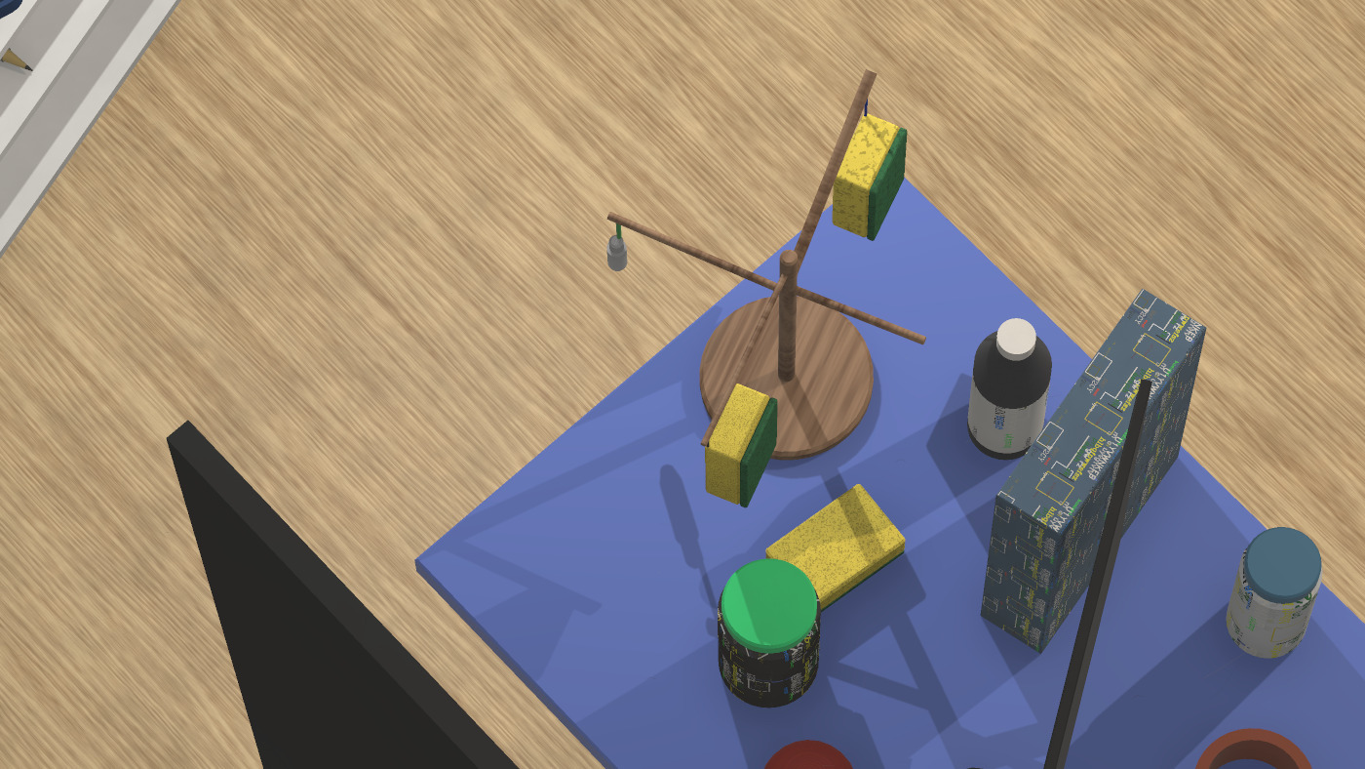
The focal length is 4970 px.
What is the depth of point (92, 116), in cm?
510.1
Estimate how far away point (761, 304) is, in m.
4.020
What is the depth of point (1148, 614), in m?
3.931
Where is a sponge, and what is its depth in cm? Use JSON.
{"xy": [840, 545], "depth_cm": 392.6}
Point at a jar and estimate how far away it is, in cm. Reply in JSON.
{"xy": [768, 633], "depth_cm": 378.0}
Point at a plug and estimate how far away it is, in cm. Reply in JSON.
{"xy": [616, 254], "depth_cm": 389.9}
